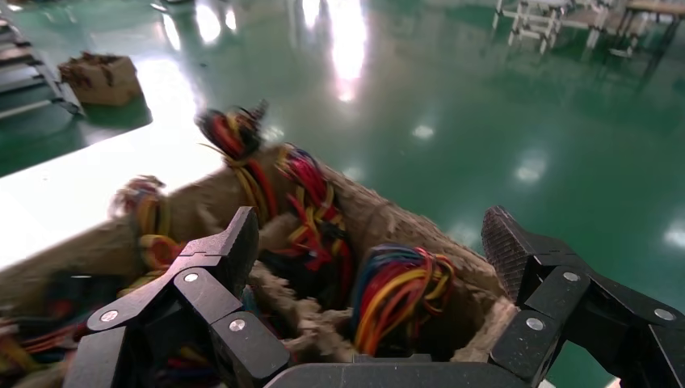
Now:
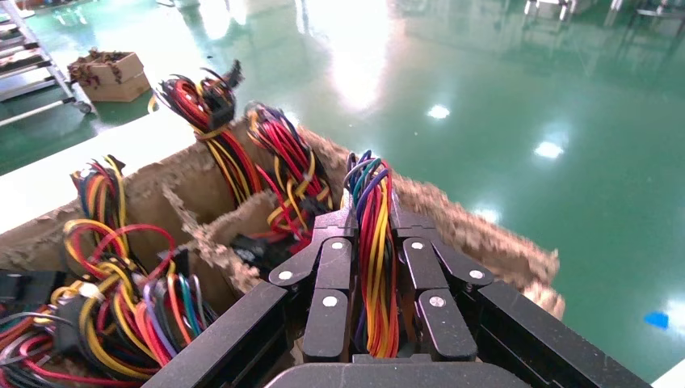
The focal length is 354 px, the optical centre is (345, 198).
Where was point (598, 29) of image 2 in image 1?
[575, 64]
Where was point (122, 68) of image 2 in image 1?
[114, 71]
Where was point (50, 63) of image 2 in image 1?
[40, 62]
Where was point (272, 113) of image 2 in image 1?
[299, 152]
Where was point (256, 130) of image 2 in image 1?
[285, 165]
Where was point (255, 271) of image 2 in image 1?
[283, 281]
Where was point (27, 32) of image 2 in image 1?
[18, 30]
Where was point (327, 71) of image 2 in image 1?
[318, 86]
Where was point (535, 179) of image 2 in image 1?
[512, 201]
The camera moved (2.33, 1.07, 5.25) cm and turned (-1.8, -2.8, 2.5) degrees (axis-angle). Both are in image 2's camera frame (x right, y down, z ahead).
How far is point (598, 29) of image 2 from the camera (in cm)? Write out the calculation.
In image 1: (575, 64)
Lens distortion: small
Corrected for the turn = (575, 64) rotated by (1.8, 2.8, -2.5) degrees = (597, 35)
Shift in y = 35 - 29 = 6 px, too small to triangulate
Depth by eye: about 290.7 cm
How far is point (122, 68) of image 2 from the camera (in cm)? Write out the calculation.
In image 1: (114, 71)
Lens distortion: small
Corrected for the turn = (114, 71) rotated by (1.8, 2.8, -2.5) degrees = (130, 72)
Shift in x = 130 - 122 = 8 px, too small to triangulate
Depth by eye: about 236.2 cm
